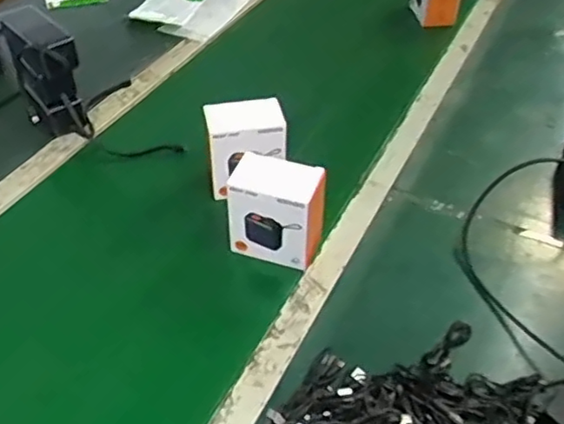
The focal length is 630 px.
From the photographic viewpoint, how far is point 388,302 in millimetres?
722

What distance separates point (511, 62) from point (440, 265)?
1.519 ft

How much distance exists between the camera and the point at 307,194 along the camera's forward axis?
68.6 centimetres

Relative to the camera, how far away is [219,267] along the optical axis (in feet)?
2.559

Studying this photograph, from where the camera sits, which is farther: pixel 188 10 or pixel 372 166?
pixel 188 10

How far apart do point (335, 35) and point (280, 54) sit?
0.501 feet

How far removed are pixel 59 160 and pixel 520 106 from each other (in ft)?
2.342

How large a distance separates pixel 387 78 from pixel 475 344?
2.562 ft

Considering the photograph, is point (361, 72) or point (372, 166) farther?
point (361, 72)

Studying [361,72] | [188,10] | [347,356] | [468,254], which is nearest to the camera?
[347,356]

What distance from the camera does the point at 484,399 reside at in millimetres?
601

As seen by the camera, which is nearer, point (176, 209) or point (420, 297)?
point (420, 297)

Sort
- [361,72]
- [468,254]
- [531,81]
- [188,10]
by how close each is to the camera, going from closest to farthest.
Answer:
[468,254]
[531,81]
[188,10]
[361,72]

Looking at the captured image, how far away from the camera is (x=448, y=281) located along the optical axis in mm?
732

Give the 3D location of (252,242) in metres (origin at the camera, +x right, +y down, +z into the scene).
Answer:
(-0.035, 0.037, 0.745)

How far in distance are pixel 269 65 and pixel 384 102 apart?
0.882ft

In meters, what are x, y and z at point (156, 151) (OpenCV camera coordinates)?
(-0.182, -0.088, 0.909)

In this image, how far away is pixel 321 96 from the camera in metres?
1.454

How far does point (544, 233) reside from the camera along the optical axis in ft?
2.601

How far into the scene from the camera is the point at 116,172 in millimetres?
912

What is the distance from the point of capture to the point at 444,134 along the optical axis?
98.4 cm

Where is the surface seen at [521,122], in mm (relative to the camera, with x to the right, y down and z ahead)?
(373, -139, 976)

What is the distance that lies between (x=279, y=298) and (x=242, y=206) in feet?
0.446
